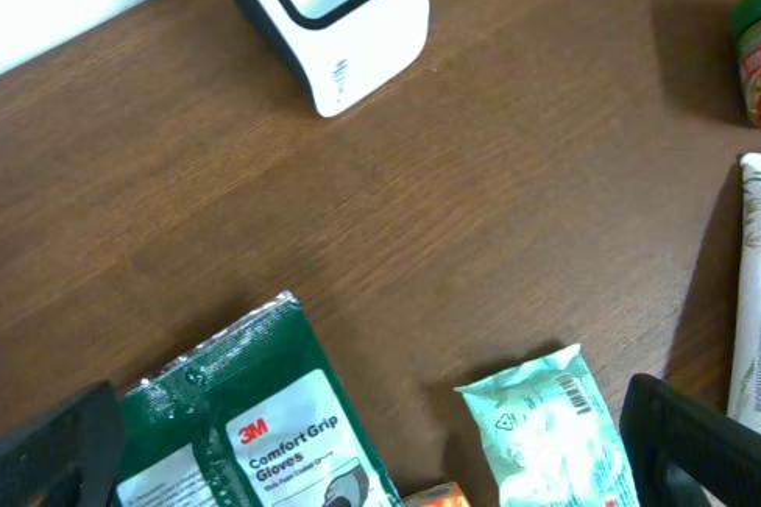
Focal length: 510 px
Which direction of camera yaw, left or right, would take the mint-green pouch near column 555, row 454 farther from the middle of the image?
Left

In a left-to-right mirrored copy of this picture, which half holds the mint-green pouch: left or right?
Left

